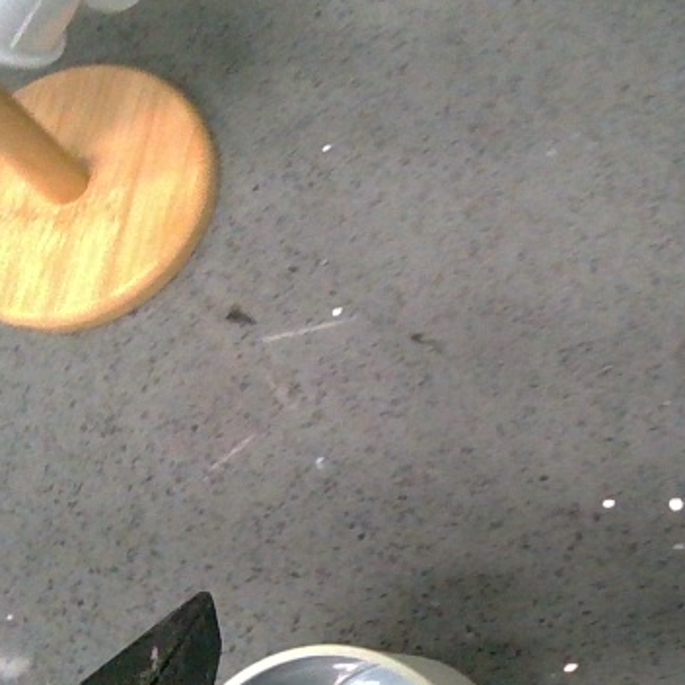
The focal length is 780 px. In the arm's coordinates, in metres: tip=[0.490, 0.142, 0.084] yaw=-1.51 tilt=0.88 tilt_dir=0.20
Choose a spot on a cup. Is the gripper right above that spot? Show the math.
Cup: at (4, 12)
Where the gripper would land: (561, 680)
Offset right in the image: about -0.150 m
Offset up in the image: about 0.175 m
Image right, in the arm's axes = (cos(yaw), sin(yaw)) = (cos(-1.51), sin(-1.51)) = (0.061, -0.998)
Image up, in the arm's axes = (-sin(yaw), cos(yaw)) = (0.998, 0.061)
Move = offset right * image right + offset up * image up = -0.150 * (0.061, -0.998) + 0.175 * (0.998, 0.061) = (0.166, 0.160) m
New position = tip + move = (0.490, 0.142) + (0.166, 0.160) = (0.656, 0.302) m
Length of the move = sqrt(0.166^2 + 0.160^2) = 0.231 m
Lined up (within 0.02 m)? 0.231 >= 0.02, so no
